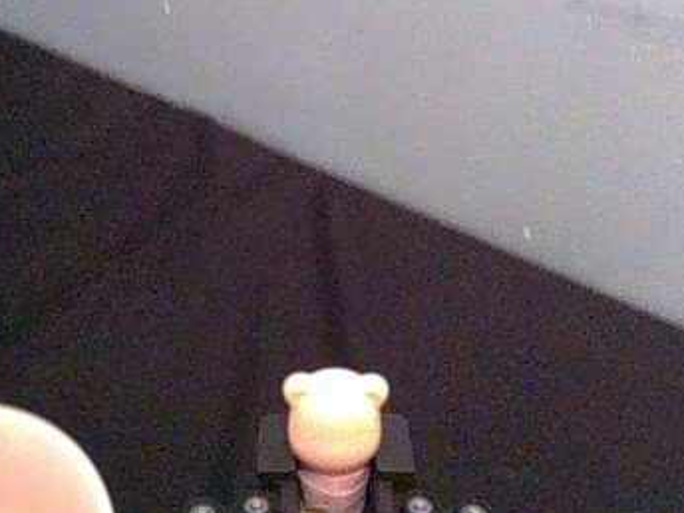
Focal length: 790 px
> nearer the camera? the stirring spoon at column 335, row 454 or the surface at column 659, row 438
the stirring spoon at column 335, row 454
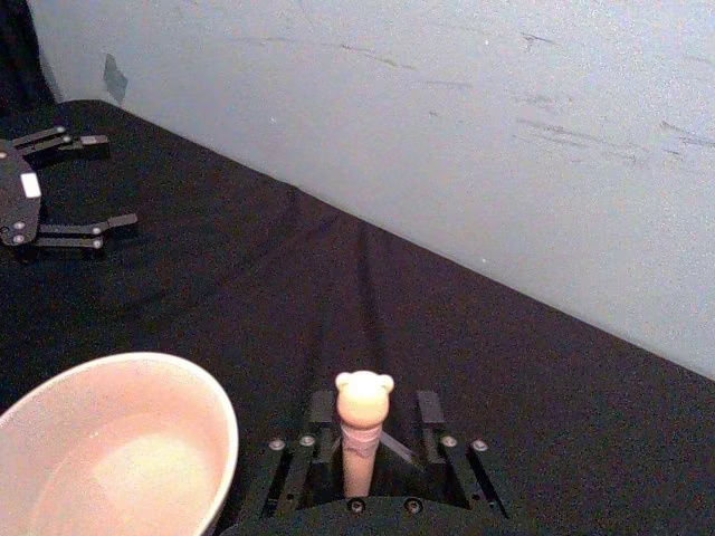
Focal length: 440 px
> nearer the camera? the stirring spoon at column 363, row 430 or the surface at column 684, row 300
the stirring spoon at column 363, row 430
